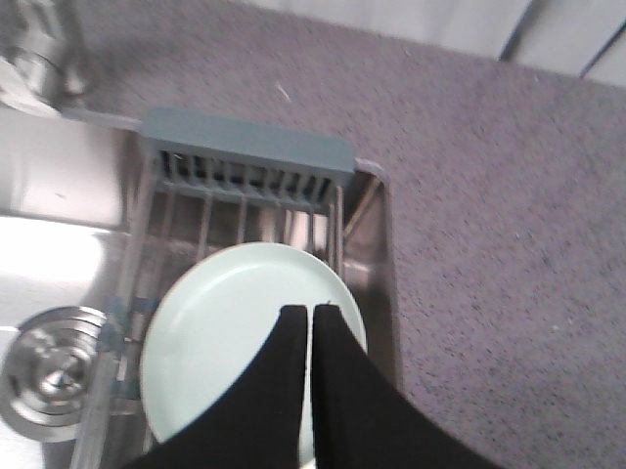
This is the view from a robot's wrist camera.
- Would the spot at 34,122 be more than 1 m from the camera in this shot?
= Nope.
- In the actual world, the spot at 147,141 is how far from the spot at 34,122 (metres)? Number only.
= 0.105
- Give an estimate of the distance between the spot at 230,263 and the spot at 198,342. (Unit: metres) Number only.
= 0.072
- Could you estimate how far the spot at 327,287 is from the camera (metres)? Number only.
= 0.404
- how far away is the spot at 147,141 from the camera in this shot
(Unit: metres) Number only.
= 0.436
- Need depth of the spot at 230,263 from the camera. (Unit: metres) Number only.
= 0.433
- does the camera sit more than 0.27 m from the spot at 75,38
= Yep.
